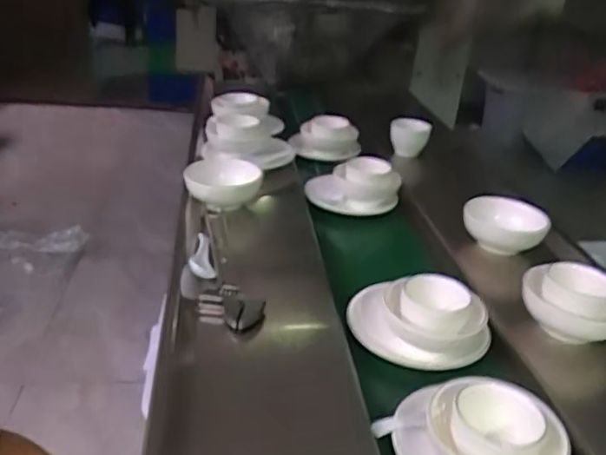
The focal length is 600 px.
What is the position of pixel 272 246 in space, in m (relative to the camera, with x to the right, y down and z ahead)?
(-0.071, 0.043, 1.380)

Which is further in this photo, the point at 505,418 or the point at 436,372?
the point at 436,372

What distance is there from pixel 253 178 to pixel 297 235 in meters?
0.456

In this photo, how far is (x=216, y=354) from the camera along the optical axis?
1.041m

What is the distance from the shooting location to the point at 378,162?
3.472ft

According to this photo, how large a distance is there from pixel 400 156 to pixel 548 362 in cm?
62.5

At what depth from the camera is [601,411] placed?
2.215ft

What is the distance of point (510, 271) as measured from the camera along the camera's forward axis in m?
0.867

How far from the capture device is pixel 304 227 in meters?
1.363

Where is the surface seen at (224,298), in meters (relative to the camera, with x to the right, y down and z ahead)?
(-0.089, 0.080, 0.680)

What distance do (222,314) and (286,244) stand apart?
2.273 ft

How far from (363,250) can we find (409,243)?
8.3cm

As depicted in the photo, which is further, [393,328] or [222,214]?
[222,214]

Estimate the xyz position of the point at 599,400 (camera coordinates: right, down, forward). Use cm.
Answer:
(33.2, 19.4, 67.3)

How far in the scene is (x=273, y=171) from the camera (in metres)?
1.065

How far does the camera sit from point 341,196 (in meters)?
1.029

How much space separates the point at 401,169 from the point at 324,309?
368mm

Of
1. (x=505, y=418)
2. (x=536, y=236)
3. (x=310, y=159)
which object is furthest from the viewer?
(x=310, y=159)

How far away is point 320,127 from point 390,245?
12.44 inches

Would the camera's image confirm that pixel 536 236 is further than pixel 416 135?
No

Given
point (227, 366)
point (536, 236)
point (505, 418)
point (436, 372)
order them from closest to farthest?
point (505, 418) → point (436, 372) → point (536, 236) → point (227, 366)

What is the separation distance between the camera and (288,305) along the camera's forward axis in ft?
4.473

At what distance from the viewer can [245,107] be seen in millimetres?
1271
